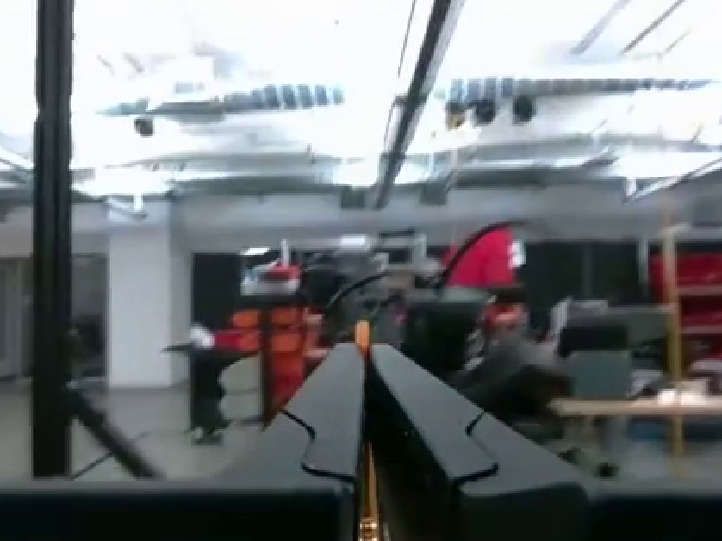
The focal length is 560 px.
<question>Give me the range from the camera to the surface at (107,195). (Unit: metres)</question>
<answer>Estimated at 4.499 metres.</answer>
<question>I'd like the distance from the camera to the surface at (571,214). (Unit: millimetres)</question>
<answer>Somewhere near 4872 millimetres.</answer>
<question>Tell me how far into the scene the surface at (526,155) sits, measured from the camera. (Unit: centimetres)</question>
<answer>Its depth is about 453.5 centimetres.</answer>
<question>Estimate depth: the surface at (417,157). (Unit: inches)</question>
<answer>The camera is 181.7 inches from the surface at (417,157).</answer>
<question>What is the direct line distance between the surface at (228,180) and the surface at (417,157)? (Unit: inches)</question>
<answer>Close to 63.1 inches.</answer>
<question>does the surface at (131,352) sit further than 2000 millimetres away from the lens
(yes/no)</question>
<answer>yes</answer>
